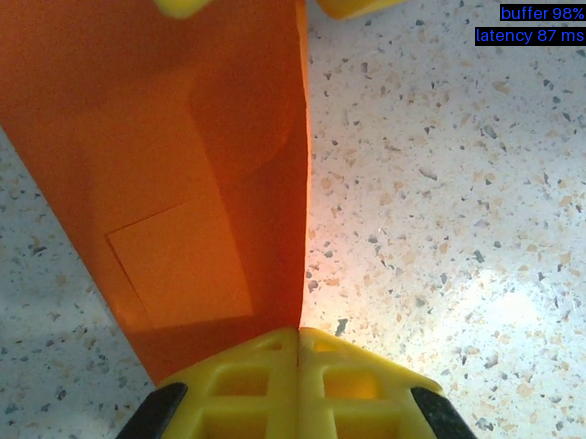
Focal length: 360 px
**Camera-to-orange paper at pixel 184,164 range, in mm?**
The camera is separated from the orange paper at pixel 184,164 by 103 mm.

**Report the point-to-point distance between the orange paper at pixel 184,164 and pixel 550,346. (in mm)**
The distance of the orange paper at pixel 184,164 from pixel 550,346 is about 123 mm.

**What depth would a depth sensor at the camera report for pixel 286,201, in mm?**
Relative to the camera, pixel 286,201 sits at a depth of 106 mm.

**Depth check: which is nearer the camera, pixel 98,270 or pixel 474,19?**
Looking at pixel 98,270 and pixel 474,19, what sits nearer the lens is pixel 98,270.

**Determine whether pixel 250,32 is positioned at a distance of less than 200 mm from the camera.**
Yes

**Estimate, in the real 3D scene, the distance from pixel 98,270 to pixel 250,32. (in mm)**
Taking depth into account, pixel 98,270 and pixel 250,32 are 85 mm apart.

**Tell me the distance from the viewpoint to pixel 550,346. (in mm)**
From the lens, pixel 550,346 is about 108 mm away.

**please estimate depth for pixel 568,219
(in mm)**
The distance from the camera to pixel 568,219 comes out to 115 mm.

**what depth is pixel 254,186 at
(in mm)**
The camera depth at pixel 254,186 is 105 mm.

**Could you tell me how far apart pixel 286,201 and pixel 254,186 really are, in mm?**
Measured point to point, pixel 286,201 and pixel 254,186 are 10 mm apart.

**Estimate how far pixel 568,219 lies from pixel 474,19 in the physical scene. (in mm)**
The direct distance between pixel 474,19 and pixel 568,219 works out to 75 mm.

